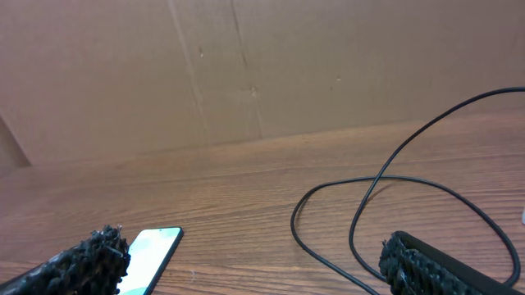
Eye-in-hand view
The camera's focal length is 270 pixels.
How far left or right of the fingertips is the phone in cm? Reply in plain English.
Approximately 15.4 centimetres to the left.
